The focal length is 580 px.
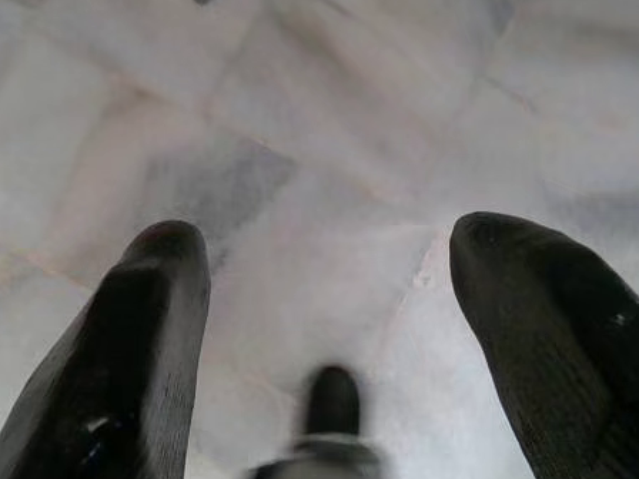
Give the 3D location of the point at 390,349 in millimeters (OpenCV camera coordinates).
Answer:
(77, 122, 657)

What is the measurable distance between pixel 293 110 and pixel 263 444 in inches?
15.19

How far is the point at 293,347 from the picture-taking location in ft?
2.157

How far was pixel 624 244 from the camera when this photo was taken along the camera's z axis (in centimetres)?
67.4

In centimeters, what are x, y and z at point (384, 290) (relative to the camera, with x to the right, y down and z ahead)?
(7.2, 5.7, 66.6)

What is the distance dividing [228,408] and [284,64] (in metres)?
0.414

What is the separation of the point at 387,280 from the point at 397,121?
189 millimetres

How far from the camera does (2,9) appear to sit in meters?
0.748

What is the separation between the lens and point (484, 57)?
27.79 inches

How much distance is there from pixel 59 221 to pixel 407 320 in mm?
431

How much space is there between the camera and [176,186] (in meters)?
0.685

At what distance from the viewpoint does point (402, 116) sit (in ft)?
2.275

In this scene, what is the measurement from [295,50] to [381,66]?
10.8 cm

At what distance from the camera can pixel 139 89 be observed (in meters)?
0.709

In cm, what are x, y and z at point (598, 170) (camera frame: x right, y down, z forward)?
(32.0, -8.0, 68.5)

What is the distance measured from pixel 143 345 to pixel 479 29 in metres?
0.738

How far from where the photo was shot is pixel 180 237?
0.089m

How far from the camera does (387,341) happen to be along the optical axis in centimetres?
65.8
